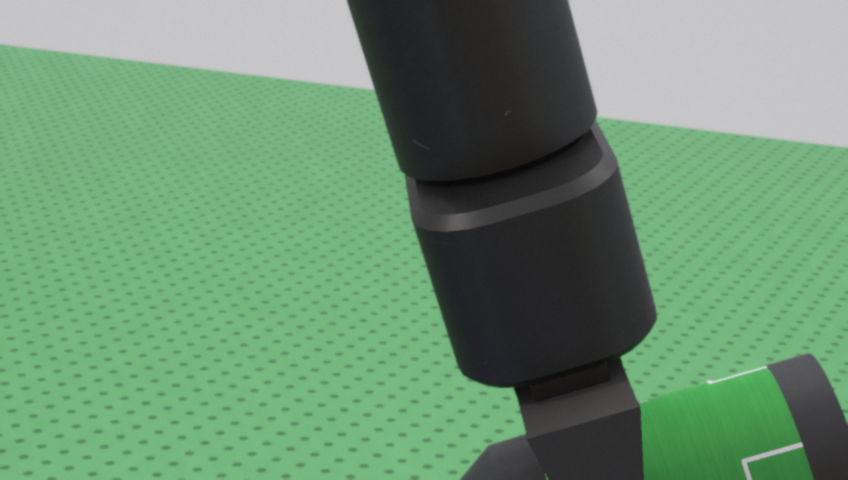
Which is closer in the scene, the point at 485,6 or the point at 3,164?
the point at 485,6

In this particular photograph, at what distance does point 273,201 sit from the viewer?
4054mm

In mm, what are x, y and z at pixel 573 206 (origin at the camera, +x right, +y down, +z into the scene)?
(40, -9, 447)

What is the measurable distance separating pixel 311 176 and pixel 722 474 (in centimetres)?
379.9

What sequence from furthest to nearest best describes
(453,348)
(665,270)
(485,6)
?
(665,270)
(453,348)
(485,6)

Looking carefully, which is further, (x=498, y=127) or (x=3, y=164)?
(x=3, y=164)

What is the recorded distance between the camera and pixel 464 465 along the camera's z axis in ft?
8.67

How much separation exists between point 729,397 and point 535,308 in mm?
97

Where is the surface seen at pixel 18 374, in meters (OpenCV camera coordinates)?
(-0.726, 0.241, 2.976)

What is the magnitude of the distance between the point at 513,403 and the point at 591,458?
7.982 ft

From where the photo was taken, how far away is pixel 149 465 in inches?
103.36

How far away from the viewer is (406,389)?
2937 millimetres

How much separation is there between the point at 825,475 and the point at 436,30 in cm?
18.2

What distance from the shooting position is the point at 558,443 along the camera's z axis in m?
0.46

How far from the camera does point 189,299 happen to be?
336.9 centimetres

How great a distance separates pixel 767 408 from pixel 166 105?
181.87 inches

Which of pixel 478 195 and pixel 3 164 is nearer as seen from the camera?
pixel 478 195

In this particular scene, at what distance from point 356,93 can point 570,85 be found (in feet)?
15.68

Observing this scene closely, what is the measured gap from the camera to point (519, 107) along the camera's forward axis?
458 mm

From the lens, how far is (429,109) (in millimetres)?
460

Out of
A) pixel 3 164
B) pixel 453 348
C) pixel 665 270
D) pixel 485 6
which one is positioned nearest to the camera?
pixel 485 6

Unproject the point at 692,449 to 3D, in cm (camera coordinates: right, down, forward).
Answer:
(8.2, 6.4, 51.1)

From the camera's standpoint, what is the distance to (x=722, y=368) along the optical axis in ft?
10.02
